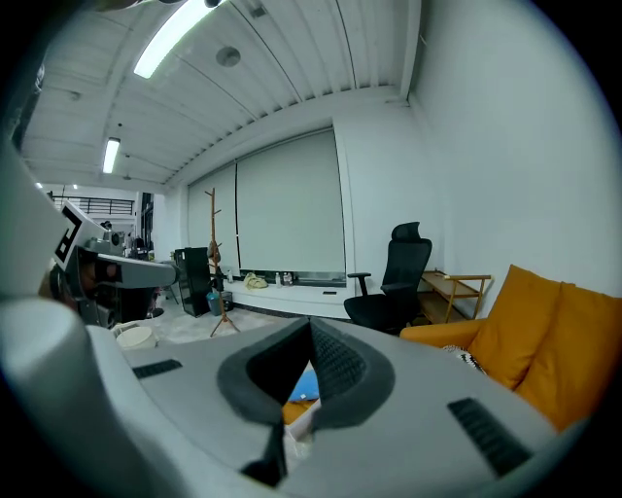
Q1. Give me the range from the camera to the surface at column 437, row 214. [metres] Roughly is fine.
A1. 1.17 m

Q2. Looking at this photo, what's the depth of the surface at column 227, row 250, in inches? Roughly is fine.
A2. 94 in

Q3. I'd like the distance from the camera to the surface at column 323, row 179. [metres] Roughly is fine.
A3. 1.75 m

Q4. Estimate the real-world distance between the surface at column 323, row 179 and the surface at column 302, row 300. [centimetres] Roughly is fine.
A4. 152 cm

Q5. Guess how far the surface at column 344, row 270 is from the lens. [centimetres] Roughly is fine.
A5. 173 cm

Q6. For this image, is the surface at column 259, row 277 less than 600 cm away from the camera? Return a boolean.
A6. true

